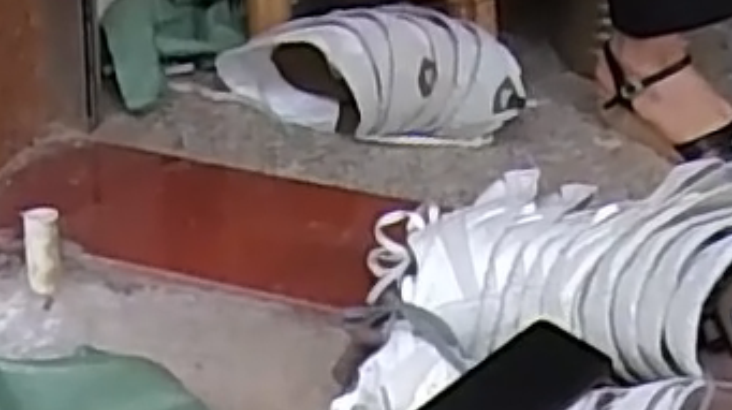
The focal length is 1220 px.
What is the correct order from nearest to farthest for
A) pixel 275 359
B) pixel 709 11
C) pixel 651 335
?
pixel 651 335 → pixel 275 359 → pixel 709 11

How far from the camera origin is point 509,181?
1073 mm

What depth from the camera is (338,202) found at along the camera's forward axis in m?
1.30

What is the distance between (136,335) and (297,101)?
43.4 centimetres

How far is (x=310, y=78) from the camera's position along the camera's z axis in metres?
1.36

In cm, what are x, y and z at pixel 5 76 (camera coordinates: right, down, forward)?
(-36.9, -13.2, 123.9)

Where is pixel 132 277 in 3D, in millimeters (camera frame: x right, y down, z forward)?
(-220, 69, 1144)

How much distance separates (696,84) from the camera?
4.464 feet

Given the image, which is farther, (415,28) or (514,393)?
(415,28)

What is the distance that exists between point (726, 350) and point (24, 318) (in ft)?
2.00

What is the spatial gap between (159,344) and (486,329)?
0.31 m

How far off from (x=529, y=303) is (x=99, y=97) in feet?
2.02

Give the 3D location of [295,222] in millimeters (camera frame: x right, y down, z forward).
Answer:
(-75, 18, 1294)

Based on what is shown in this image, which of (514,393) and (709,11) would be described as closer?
(514,393)

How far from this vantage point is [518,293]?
966 mm

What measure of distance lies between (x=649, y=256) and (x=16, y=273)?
590 mm

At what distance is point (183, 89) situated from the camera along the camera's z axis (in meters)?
1.44

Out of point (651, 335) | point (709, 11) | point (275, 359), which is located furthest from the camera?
point (709, 11)

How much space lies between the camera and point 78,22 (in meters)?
1.30

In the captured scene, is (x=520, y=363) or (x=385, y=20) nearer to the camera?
(x=520, y=363)

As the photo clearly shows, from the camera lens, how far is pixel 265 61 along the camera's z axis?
1.42 m

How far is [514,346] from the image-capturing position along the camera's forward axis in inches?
35.80

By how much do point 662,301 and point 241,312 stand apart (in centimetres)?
40.2
